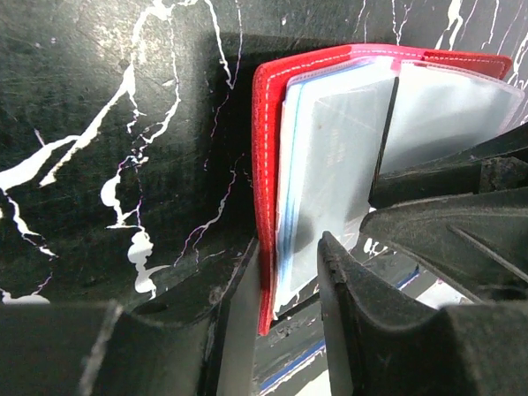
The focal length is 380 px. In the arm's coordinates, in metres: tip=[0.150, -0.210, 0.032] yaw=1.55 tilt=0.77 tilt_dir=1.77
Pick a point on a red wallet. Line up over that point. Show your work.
Red wallet: pixel (492, 64)
Going straight down, the gripper lands at: (288, 233)
Offset right in the picture ≈ 0.131 m
Offset up in the picture ≈ 0.032 m
Picture right, in the arm's axes = (cos(yaw), sin(yaw)) = (cos(1.55), sin(1.55)) = (0.021, 1.000)
Picture up, in the arm's axes = (-sin(yaw), cos(yaw)) = (-1.000, 0.021)
Move = offset right · picture right + offset up · picture up = 0.131 · (0.021, 1.000) + 0.032 · (-1.000, 0.021) = (-0.029, 0.132) m
New position = tip + move = (0.150, -0.210) + (-0.029, 0.132) = (0.121, -0.078) m
Length of the move = √((-0.029)² + 0.132²) = 0.135 m
Already lined up (within 0.02 m)? 0.135 ≥ 0.02, so no
